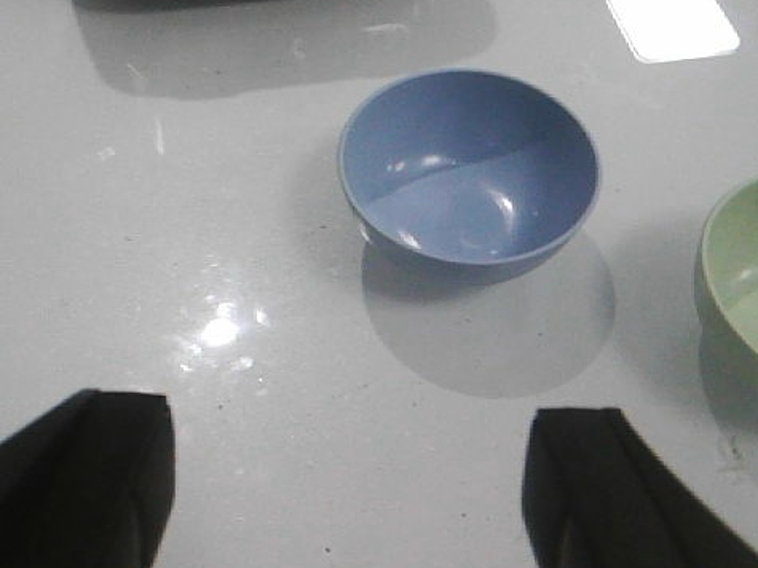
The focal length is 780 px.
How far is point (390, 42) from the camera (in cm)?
53.5
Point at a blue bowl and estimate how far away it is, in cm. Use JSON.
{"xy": [469, 173], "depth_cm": 46.1}
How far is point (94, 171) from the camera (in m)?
0.468
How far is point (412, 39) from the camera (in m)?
0.538
